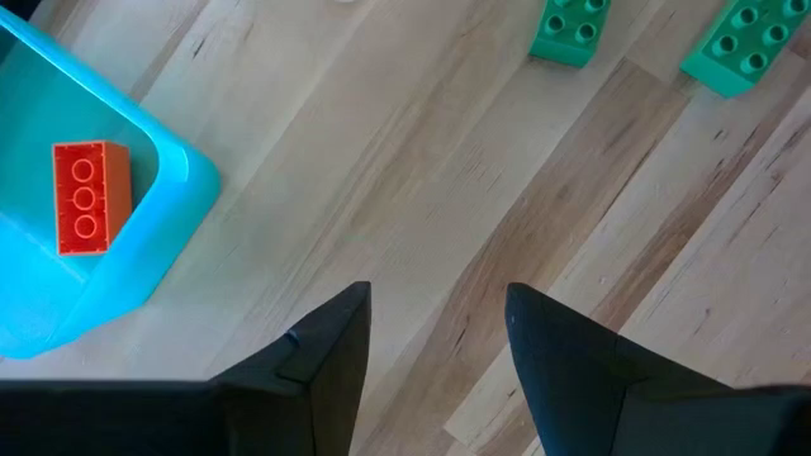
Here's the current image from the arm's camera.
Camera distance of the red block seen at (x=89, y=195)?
The range from the camera to the red block seen at (x=89, y=195) is 0.238 m.
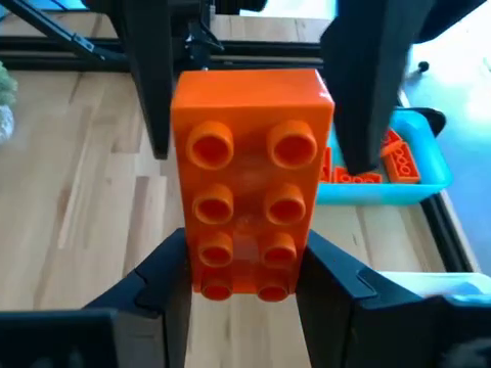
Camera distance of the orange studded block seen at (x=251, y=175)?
The range from the camera to the orange studded block seen at (x=251, y=175) is 0.074 m.
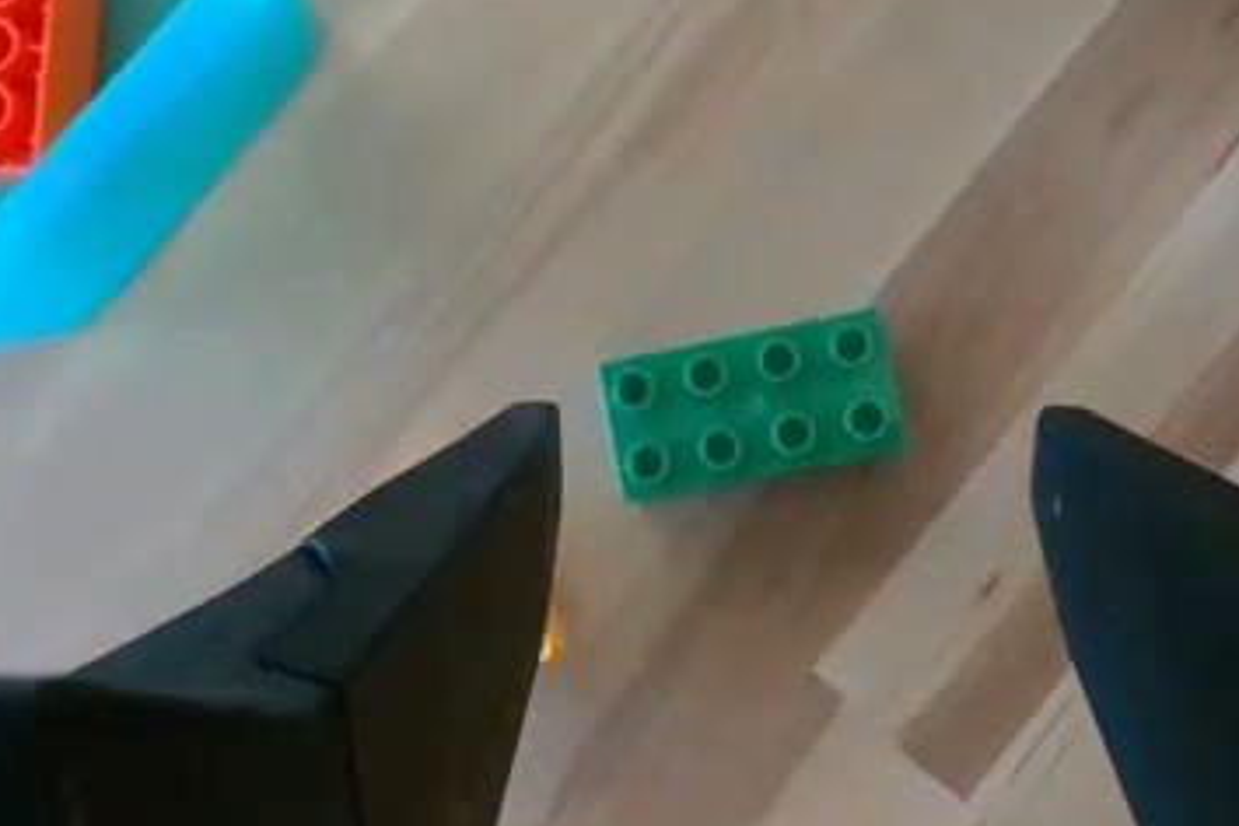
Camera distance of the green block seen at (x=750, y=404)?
The range from the camera to the green block seen at (x=750, y=404) is 0.246 m.
